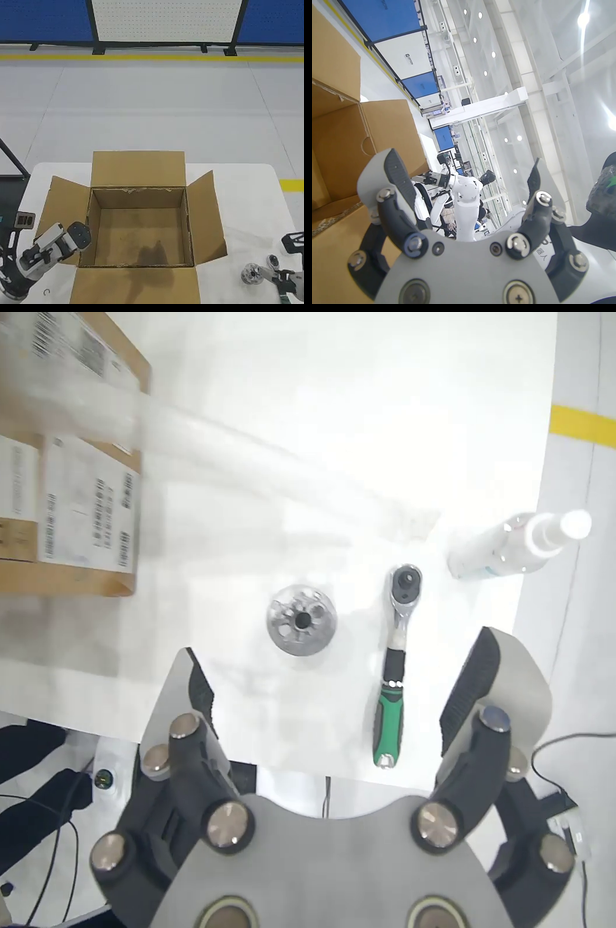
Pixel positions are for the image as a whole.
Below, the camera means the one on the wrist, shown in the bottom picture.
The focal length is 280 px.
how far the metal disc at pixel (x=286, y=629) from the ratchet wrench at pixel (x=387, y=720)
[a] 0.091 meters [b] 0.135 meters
b

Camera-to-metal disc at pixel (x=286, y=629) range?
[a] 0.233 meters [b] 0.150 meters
a

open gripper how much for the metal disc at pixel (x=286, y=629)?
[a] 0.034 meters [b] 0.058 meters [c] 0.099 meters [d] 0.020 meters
b

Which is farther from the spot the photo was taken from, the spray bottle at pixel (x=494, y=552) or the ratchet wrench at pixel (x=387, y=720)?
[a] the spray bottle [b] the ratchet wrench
b

